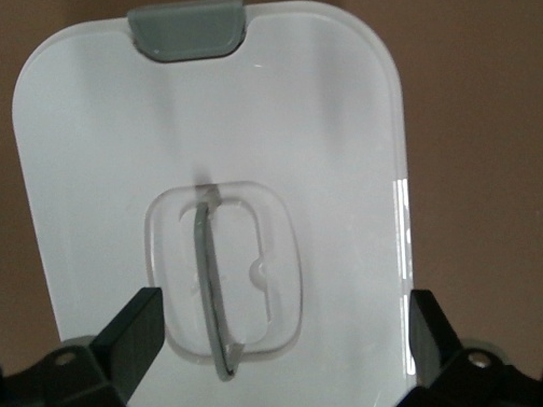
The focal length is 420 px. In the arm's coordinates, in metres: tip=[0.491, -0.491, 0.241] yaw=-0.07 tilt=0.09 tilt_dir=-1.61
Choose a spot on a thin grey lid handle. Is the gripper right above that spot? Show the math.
Thin grey lid handle: at (226, 351)
Going straight down, the gripper lands at: (295, 226)
Offset right in the picture ≈ -0.049 m
Offset up in the picture ≈ -0.088 m
Picture right, in the arm's axes = (cos(yaw), sin(yaw)) = (cos(-0.07), sin(-0.07)) = (0.998, -0.070)
Picture up, in the arm's axes = (-sin(yaw), cos(yaw)) = (0.070, 0.998)
Move = offset right × picture right + offset up × picture up = -0.049 × (0.998, -0.070) + (-0.088) × (0.070, 0.998) = (-0.055, -0.084) m
Goal = tip + move = (0.491, -0.491) + (-0.055, -0.084) = (0.436, -0.575) m
Length of the move = √((-0.055)² + (-0.084)²) = 0.100 m
Lined up (within 0.02 m)? 0.100 ≥ 0.02, so no
